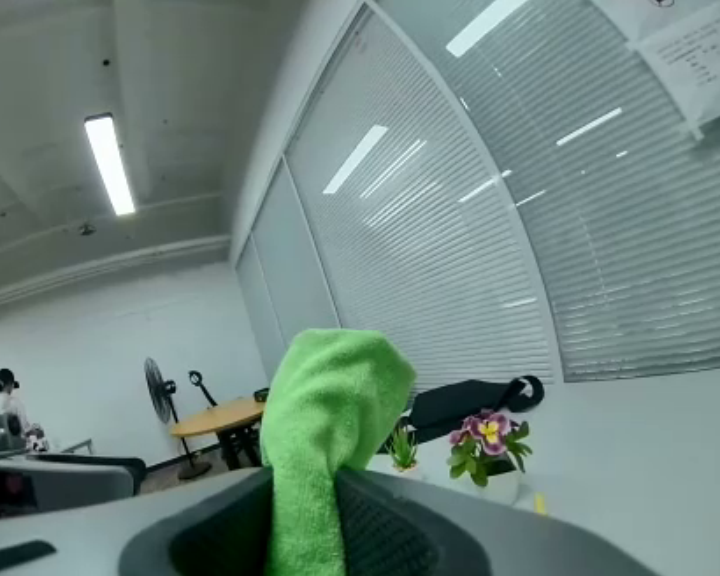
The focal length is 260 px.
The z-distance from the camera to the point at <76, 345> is 2.09 meters.
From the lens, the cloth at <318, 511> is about 0.07 meters away.
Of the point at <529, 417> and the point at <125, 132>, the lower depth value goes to the point at <529, 417>.
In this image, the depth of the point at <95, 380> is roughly 2.11 meters.
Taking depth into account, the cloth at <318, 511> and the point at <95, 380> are 3.87 meters apart.
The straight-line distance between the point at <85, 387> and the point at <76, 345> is 0.56 meters.
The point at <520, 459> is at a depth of 0.31 meters.
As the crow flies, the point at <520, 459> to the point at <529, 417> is 0.31 meters.
